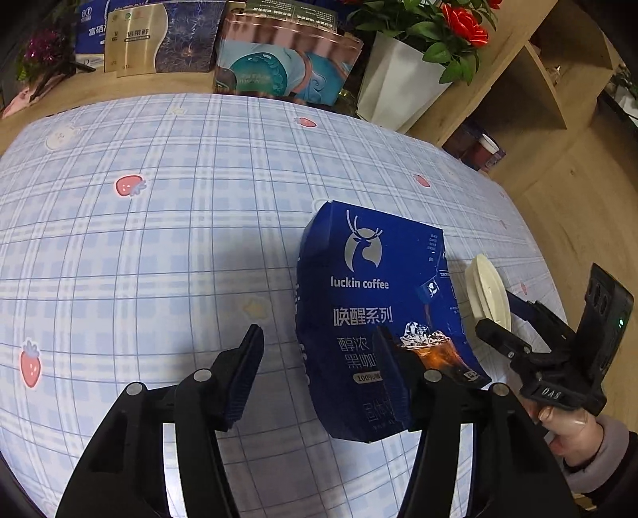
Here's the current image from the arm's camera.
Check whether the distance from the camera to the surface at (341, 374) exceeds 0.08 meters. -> yes
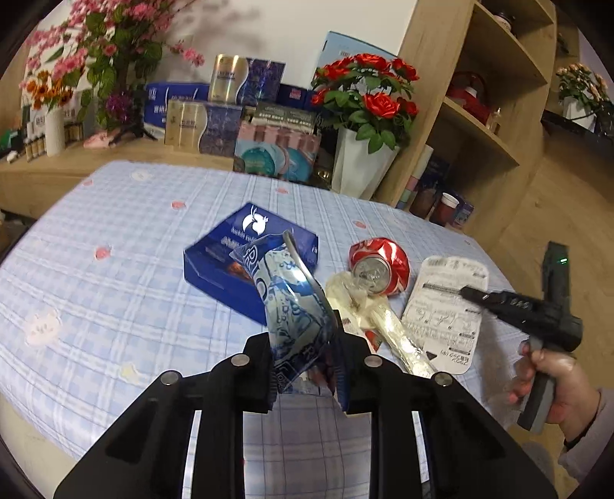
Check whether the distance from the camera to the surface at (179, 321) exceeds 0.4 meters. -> no
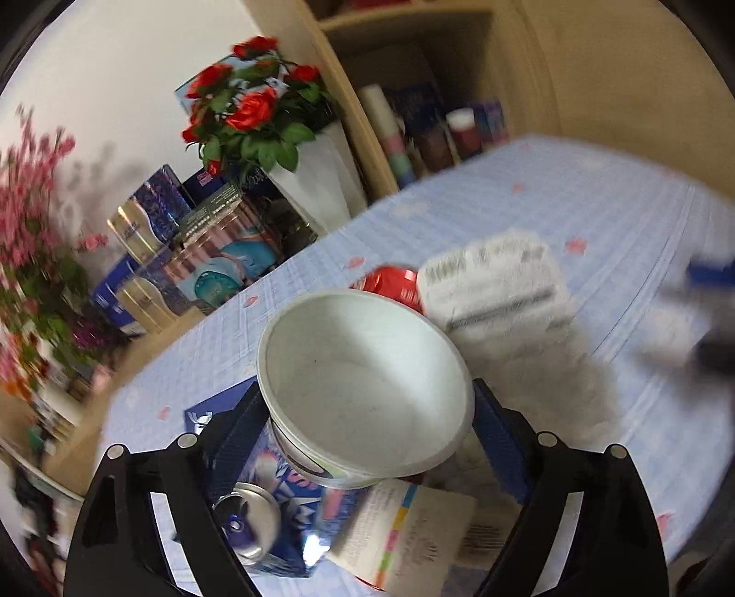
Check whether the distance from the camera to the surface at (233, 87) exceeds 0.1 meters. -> yes
